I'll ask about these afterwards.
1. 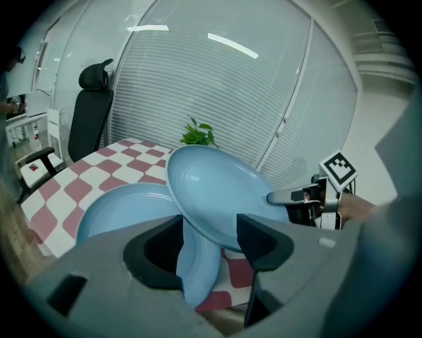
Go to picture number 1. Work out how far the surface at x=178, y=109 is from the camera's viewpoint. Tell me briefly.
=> Close to 491 mm.
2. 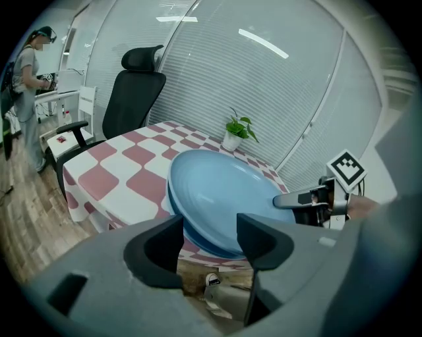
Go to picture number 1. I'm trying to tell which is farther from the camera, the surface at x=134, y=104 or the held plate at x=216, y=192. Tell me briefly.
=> I'd go with the surface at x=134, y=104.
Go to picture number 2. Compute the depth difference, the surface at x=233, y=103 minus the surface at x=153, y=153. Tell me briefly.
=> 277 mm more distance.
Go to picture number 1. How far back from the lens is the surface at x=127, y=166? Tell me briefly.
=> I'd estimate 298 mm.
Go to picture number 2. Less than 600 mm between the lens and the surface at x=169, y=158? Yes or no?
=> yes
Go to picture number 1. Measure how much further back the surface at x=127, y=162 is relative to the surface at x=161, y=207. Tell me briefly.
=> Something like 117 mm.
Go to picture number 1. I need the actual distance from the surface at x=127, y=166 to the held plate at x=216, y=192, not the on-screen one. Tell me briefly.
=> Roughly 339 mm.
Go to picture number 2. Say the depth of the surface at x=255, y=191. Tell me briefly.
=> Roughly 184 mm.
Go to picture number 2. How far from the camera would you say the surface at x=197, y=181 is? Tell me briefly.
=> It's 190 mm away.
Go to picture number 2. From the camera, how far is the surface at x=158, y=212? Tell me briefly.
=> 151 mm, roughly.
